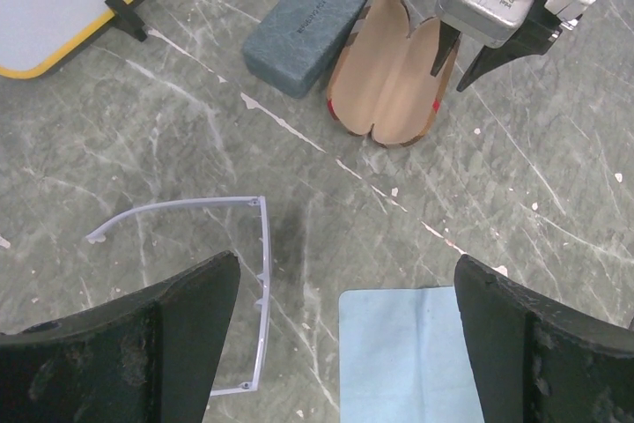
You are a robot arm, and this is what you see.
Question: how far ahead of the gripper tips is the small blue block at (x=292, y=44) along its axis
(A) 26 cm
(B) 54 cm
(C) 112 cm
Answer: (A)

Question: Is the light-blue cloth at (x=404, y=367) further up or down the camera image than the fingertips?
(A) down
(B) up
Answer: (A)

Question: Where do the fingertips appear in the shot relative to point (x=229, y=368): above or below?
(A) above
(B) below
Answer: (A)

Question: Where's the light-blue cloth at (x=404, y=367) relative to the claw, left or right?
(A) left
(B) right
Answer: (B)

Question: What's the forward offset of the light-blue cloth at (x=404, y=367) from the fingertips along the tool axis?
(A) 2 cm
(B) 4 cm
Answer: (A)

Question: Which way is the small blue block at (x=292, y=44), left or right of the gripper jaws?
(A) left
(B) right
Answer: (A)

